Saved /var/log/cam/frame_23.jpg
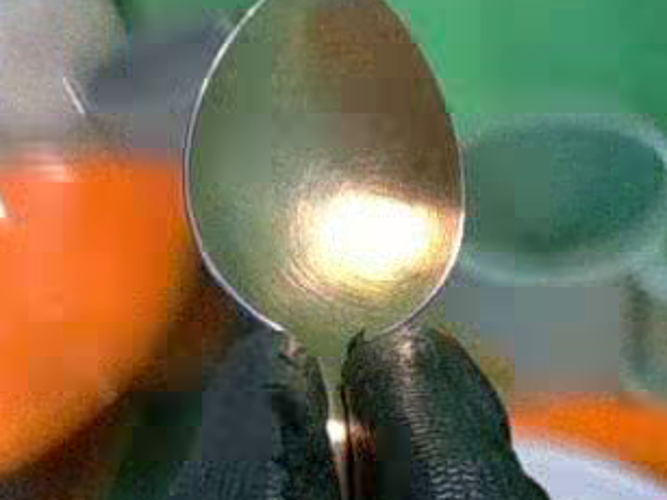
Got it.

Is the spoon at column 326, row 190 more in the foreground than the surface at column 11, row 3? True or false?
true

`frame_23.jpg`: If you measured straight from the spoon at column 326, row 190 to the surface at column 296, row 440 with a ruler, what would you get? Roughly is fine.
6 cm

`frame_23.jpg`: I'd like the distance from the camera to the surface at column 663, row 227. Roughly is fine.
28 cm

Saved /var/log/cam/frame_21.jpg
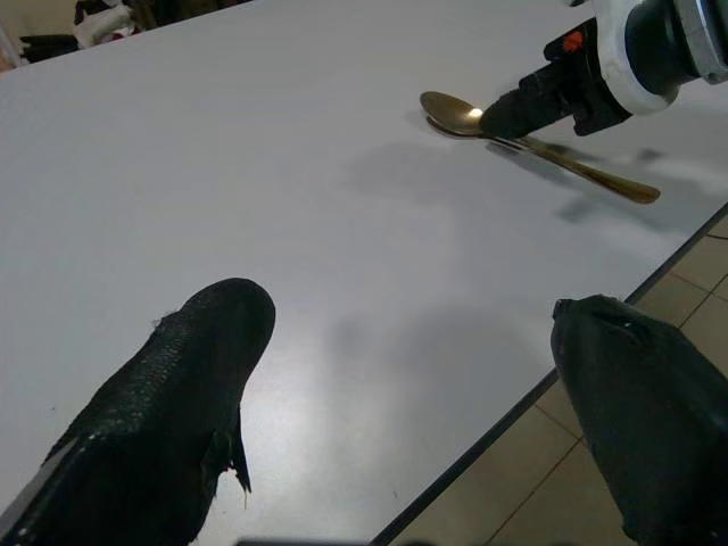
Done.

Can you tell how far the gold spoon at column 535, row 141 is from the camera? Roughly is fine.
34 cm

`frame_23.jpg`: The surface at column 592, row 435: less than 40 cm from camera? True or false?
true

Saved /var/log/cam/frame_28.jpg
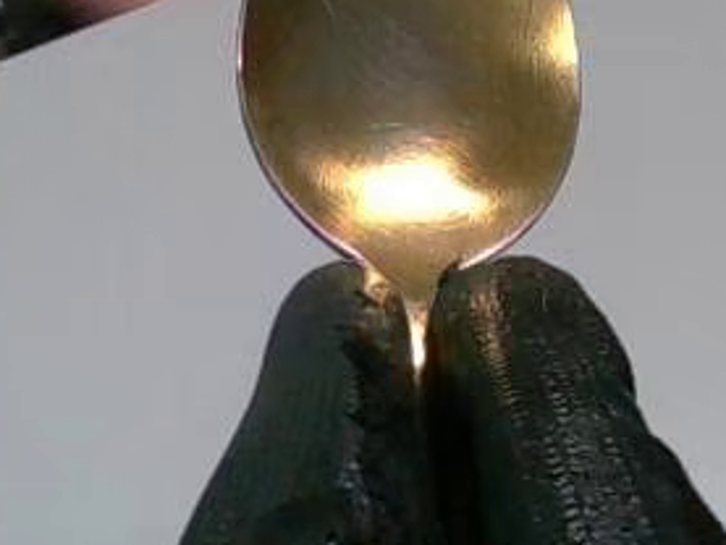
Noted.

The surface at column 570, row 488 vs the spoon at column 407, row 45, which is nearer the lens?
the surface at column 570, row 488

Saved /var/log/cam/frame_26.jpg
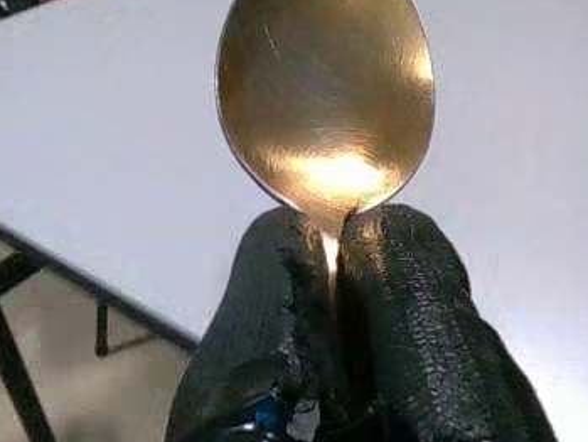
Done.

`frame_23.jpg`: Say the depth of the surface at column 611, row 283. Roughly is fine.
28 cm

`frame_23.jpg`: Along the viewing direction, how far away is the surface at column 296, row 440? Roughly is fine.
7 cm

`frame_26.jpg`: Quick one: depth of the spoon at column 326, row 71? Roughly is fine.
12 cm

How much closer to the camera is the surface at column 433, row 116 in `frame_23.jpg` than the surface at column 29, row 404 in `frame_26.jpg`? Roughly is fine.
59 cm

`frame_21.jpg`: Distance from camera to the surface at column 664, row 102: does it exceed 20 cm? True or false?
true

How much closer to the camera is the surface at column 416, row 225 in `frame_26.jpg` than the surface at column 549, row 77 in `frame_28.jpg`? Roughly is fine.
3 cm

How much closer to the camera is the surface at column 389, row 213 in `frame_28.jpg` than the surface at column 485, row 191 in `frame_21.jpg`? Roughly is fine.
19 cm

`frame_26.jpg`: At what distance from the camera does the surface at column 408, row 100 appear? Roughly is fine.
12 cm

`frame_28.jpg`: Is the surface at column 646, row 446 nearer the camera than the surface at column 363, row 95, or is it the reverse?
the surface at column 646, row 446

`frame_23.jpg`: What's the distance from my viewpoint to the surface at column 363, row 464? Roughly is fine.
8 cm

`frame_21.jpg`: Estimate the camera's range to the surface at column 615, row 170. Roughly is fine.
32 cm

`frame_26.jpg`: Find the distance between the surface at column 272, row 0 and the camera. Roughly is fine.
12 cm

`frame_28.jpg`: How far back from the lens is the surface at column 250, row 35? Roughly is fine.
12 cm

